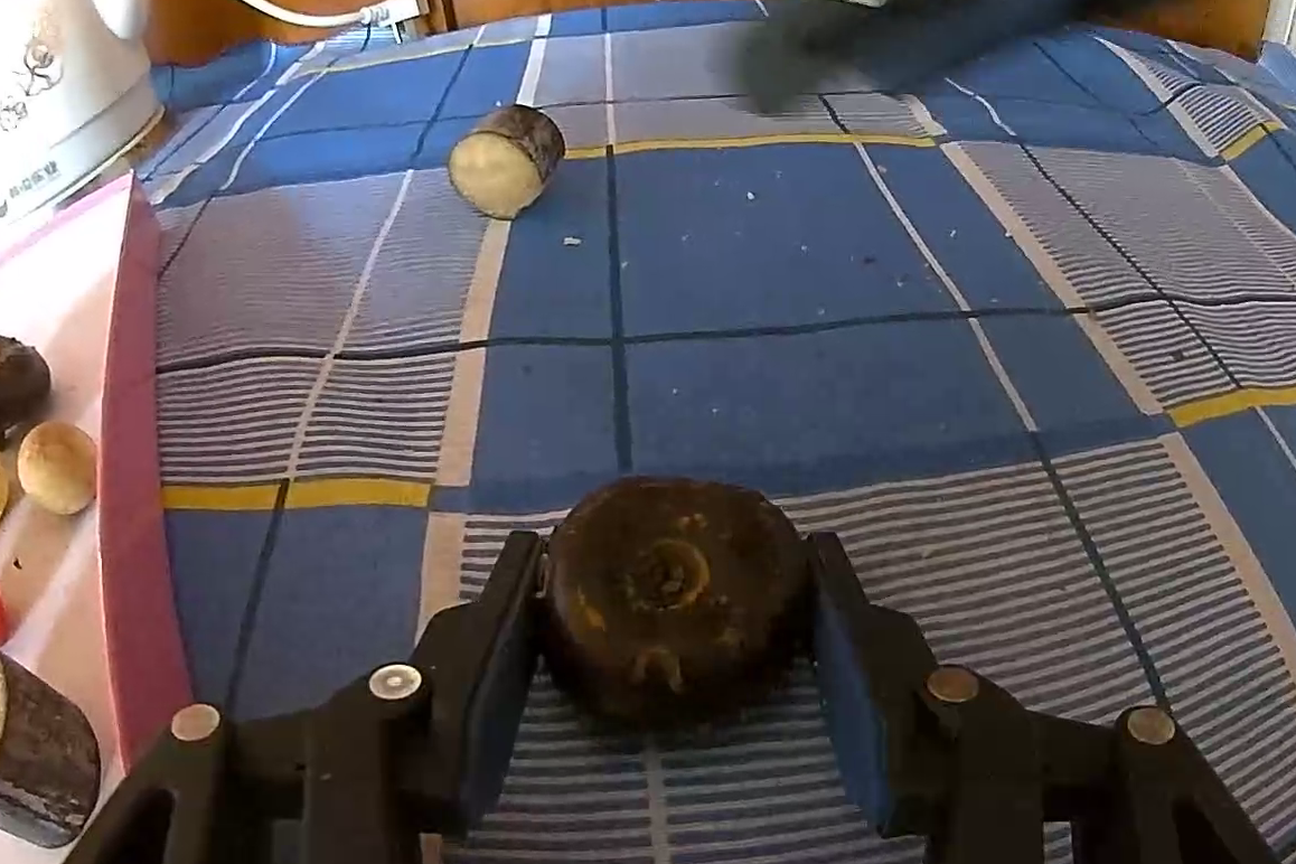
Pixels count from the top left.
Toward the dark round fruit at column 677, row 594, the cut dark cylinder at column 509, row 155 must move in the image in this vertical direction: down.
the depth move for the cut dark cylinder to reach the dark round fruit at column 677, row 594, relative to the camera, is closer
